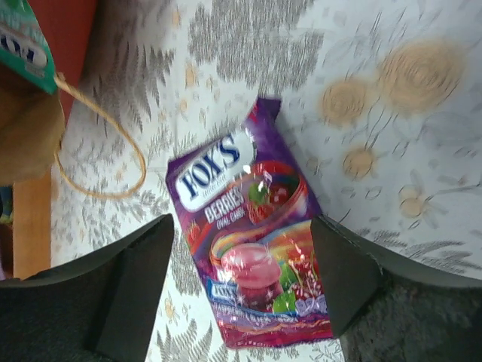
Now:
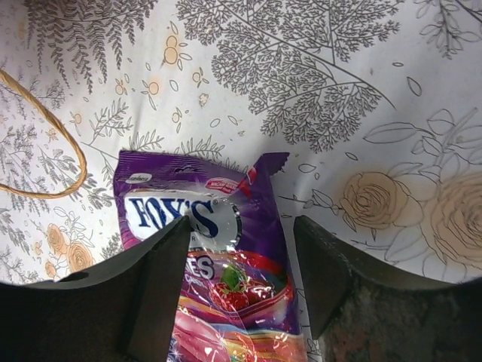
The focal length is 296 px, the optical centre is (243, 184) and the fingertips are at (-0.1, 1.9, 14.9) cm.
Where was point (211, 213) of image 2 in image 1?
[233, 144]
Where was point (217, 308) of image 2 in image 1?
[257, 226]
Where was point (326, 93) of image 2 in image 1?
[291, 48]
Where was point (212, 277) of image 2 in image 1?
[243, 200]
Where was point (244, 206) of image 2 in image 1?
[254, 128]
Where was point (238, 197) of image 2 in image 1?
[249, 124]
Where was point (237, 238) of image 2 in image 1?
[254, 155]
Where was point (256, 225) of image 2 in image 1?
[265, 141]
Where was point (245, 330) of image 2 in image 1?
[280, 231]
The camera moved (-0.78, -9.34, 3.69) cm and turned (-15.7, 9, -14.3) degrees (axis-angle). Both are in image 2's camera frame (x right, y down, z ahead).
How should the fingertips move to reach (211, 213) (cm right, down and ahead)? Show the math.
In image 1: (233, 144)
Lens distortion: small
Corrected for the turn = (233, 144) rotated by (15.7, -9, 14.3) degrees = (205, 48)
Disparity in y = 48 − 213 = -165 px
Pixels from centre = 48 − 184 = -136 px
Depth = (focal length × move down − pixels from centre × move ahead) ÷ disparity = (296 × (-9.34) − (-136) × 3.69) ÷ (-165) = (-2764.64 − (-501.84)) ÷ (-165) = -2262.8 ÷ (-165) = 13.7 cm
Right of the camera = (x − centre x) × depth ÷ focal length = (211 − 243) × 13.7 ÷ 296 = -1.5 cm
Down from the camera = (y − centre y) × depth ÷ focal length = (213 − 184) × 13.7 ÷ 296 = 1.3 cm
Offset = (right, down, depth) − fingertips = (-1.5, 1.3, 13.7) − (-0.1, 1.9, 14.9) = (-1.4, -0.6, -1.2) cm
Between the fingers? maybe
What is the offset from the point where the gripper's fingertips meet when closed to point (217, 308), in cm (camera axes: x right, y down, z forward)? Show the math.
In image 1: (257, 226)
Lens distortion: small
Corrected for the turn = (257, 226) rotated by (15.7, -9, 14.3) degrees = (210, 141)
Disparity in y = 141 − 308 = -167 px
Pixels from centre = 141 − 184 = -43 px
Depth = (focal length × move down − pixels from centre × move ahead) ÷ disparity = (296 × (-9.34) − (-43) × 3.69) ÷ (-167) = (-2764.64 − (-158.67)) ÷ (-167) = -2605.97 ÷ (-167) = 15.6 cm
Right of the camera = (x − centre x) × depth ÷ focal length = (217 − 243) × 15.6 ÷ 296 = -1.4 cm
Down from the camera = (y − centre y) × depth ÷ focal length = (308 − 184) × 15.6 ÷ 296 = 6.5 cm
Offset = (right, down, depth) − fingertips = (-1.4, 6.5, 15.6) − (-0.1, 1.9, 14.9) = (-1.3, 4.6, 0.7) cm
Between the fingers? no
